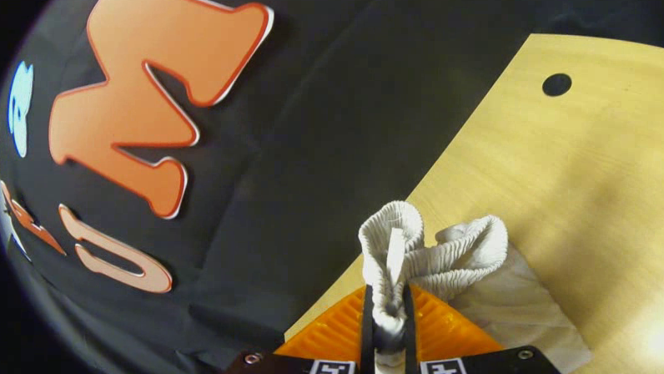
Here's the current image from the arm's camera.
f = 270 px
Prompt: Range to the point at (409,350)? Report lengths in cm. Roughly is fine. Don't use digits.
Response: eight centimetres

Prompt: Range to the point at (365,330)? Report lengths in cm. Roughly is fine. Don't use digits.
Response: nine centimetres

Prompt: Range to the point at (315,327)? Report lengths in cm. Roughly is fine. Don't use digits.
Response: nine centimetres

Prompt: Range to the point at (329,351)? Report lengths in cm. Roughly is fine. Don't use digits.
Response: eight centimetres

